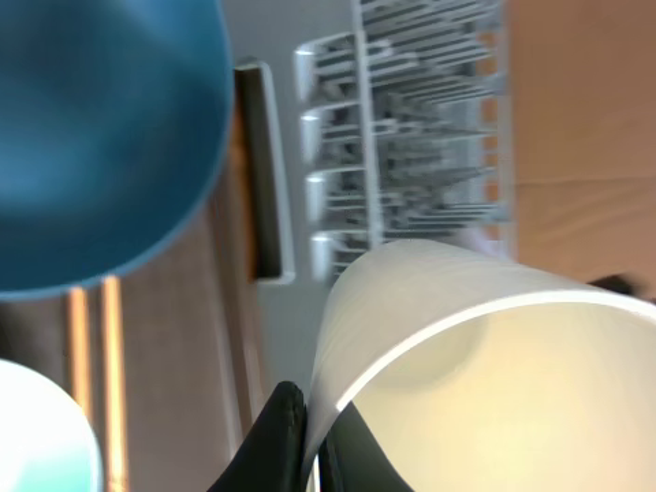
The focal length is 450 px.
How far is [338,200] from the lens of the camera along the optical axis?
290 millimetres

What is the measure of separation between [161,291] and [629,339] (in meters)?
0.23

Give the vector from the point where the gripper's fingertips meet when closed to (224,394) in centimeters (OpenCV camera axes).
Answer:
(-6.5, 6.8, 20.6)

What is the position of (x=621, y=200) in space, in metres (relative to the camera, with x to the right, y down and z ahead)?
(0.478, -0.075, 0.746)

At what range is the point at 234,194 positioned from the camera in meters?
0.31

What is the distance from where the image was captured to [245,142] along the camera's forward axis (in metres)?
0.32

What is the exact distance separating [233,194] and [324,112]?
8.3cm

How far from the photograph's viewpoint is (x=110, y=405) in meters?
0.23

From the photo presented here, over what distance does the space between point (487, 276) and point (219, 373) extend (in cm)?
25.0

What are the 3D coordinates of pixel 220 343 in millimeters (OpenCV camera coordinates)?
(-73, 66, 297)

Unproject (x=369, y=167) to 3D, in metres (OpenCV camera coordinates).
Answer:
(0.025, -0.048, 0.274)

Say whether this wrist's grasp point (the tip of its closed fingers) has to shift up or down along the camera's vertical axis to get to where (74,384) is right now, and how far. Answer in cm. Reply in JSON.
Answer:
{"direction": "down", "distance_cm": 3.5}

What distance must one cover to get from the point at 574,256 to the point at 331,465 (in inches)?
33.50

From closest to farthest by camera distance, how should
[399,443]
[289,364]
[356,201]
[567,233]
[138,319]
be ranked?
[399,443] → [138,319] → [356,201] → [289,364] → [567,233]

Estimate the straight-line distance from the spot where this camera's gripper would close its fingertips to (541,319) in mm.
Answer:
76

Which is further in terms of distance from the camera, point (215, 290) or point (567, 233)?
point (567, 233)

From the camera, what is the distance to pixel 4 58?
0.587ft

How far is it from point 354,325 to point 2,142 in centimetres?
17.6

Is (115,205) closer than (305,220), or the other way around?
(115,205)

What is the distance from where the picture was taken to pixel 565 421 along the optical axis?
126 mm

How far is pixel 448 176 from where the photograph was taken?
68.6cm

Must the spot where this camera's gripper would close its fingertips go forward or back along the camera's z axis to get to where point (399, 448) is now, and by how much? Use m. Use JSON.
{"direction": "forward", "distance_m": 0.038}

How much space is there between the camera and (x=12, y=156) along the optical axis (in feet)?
0.59

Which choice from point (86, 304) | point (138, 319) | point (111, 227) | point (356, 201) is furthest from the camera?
point (356, 201)

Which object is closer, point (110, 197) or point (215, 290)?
point (110, 197)

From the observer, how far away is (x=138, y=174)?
0.21 metres

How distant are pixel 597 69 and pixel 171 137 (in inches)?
29.34
